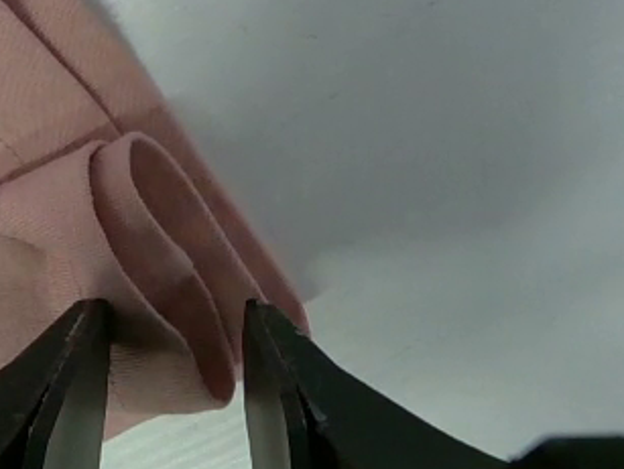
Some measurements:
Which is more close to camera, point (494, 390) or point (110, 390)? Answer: Point (110, 390).
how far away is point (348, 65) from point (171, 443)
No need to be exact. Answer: About 95mm.
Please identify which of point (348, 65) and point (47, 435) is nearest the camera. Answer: Point (47, 435).
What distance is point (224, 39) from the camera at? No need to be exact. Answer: About 143mm.
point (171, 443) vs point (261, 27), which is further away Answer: Point (171, 443).
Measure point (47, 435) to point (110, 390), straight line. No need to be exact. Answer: About 78mm.
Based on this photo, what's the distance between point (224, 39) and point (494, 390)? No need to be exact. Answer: About 97mm.
